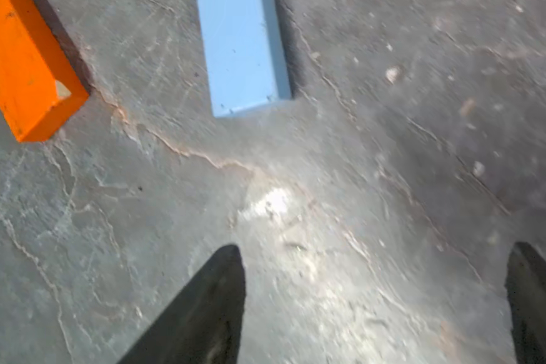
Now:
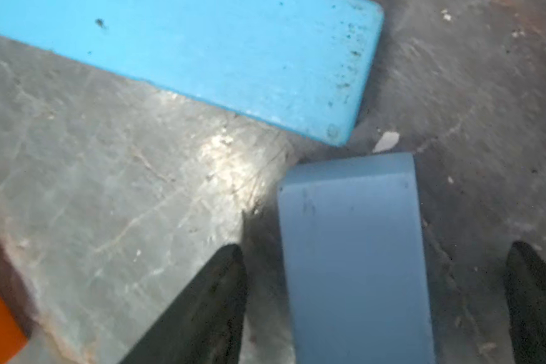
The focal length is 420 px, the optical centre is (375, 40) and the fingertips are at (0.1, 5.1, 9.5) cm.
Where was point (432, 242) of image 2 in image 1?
[280, 3]
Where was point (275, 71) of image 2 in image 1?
out of view
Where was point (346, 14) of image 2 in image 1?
out of view
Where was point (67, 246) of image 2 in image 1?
[108, 45]
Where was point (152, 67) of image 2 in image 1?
out of view
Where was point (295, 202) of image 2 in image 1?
out of view
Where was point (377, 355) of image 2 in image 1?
[243, 42]
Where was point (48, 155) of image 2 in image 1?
[100, 2]
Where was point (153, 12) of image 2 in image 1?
out of view
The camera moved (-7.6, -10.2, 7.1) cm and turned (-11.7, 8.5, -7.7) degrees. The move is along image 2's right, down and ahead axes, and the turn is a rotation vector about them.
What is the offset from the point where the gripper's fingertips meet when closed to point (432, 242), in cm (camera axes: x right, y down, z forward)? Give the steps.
In image 1: (280, 3)
Lens distortion: small
Without the rotation = (280, 3) rotated by (11.7, -8.5, 7.7) degrees = (218, -108)
Shift in y = -108 - 242 = -350 px
Pixels from centre = -108 - 40 = -148 px
Depth = (focal length * move down - pixels from centre * move ahead) / shift = (420 * (-10.2) - (-148) * 7.1) / (-350) = (-4284 - (-1050.8)) / (-350) = -3233.2 / (-350) = 9.2 cm
Right of the camera ~ 1.2 cm
Down from the camera ~ 4.1 cm
From the fingertips = (right, down, depth) - fingertips = (1.2, 4.1, 9.2) - (0.1, 5.1, 9.5) = (1.1, -1.0, -0.3) cm
Would the fingertips close on that exact spot? yes
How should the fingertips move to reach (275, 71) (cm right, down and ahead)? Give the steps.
In image 1: out of view, so can't triangulate
Depth ~ 8.6 cm
Right of the camera = (x - centre x) * depth / focal length = (275 - 375) * 8.6 / 420 = -2.0 cm
Down from the camera = (y - centre y) * depth / focal length = (71 - 40) * 8.6 / 420 = 0.6 cm
From the fingertips = (right, down, depth) - fingertips = (-2.0, 0.6, 8.6) - (0.1, 5.1, 9.5) = (-2.1, -4.5, -0.9) cm
Would the fingertips close on that exact spot? no
